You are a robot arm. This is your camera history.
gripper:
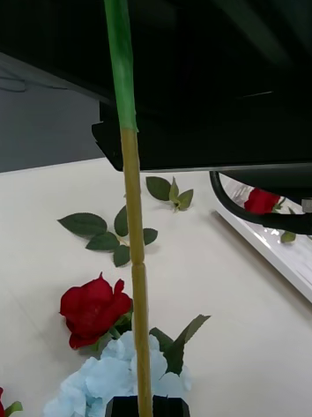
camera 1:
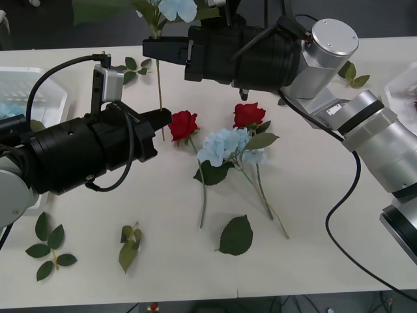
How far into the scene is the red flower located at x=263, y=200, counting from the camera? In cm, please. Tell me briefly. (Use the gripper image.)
Roughly 78.1 centimeters from the viewpoint.
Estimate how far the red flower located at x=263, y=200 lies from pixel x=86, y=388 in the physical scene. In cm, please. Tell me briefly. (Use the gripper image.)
Looks like 59.9 centimeters.
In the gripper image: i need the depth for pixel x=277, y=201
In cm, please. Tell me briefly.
About 80.3 centimeters from the camera.
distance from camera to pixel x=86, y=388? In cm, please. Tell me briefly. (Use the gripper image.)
Pixel x=86, y=388 sits about 29.5 centimeters away.
